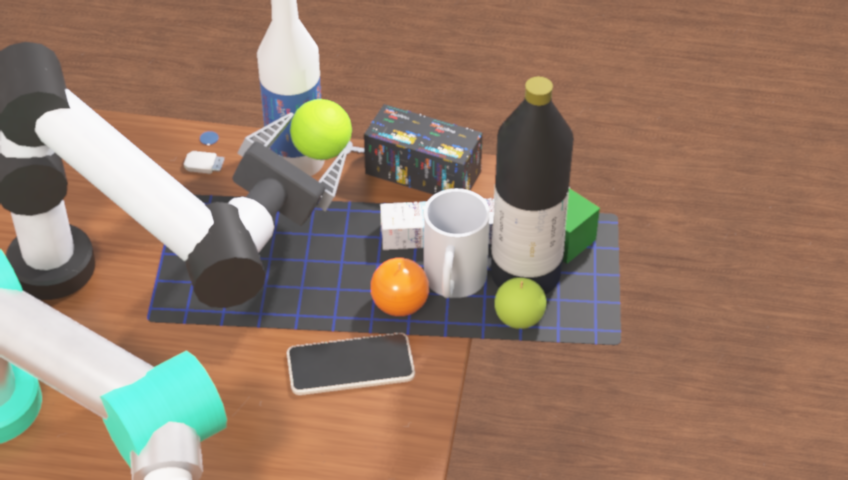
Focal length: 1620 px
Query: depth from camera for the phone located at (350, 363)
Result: 1.92 meters
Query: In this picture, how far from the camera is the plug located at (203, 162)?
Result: 2.15 meters
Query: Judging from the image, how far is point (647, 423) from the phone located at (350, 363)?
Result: 1.05 meters
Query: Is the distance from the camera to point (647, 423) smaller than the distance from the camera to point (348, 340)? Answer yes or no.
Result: no
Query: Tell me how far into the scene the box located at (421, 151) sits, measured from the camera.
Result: 2.08 meters
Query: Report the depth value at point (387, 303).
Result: 1.95 meters
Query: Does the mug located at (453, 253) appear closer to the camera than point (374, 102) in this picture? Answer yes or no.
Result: yes
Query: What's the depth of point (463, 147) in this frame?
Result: 2.08 meters
